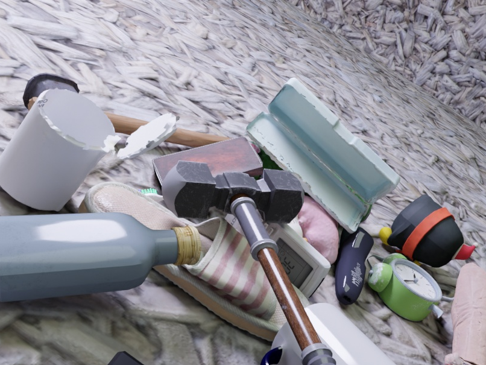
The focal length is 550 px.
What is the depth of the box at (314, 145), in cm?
72.2
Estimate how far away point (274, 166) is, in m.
0.757
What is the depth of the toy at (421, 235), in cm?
84.6
